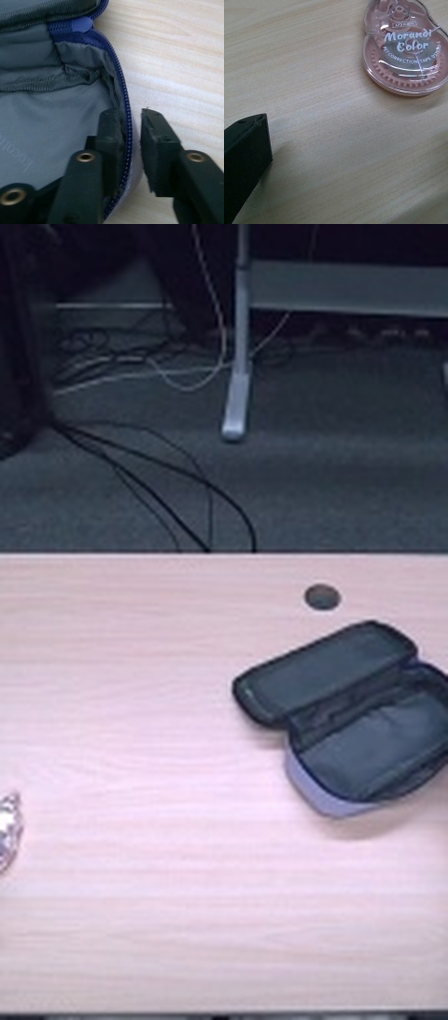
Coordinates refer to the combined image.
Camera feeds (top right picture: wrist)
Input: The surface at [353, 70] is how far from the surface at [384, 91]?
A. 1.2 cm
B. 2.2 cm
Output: B
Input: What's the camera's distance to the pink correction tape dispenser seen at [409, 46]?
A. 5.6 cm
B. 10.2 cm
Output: B
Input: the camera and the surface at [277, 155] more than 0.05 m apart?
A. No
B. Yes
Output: B
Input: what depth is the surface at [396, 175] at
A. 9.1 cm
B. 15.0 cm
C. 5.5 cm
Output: A
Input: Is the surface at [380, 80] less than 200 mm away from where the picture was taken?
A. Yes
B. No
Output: A
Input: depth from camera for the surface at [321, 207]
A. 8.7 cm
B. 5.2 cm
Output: A
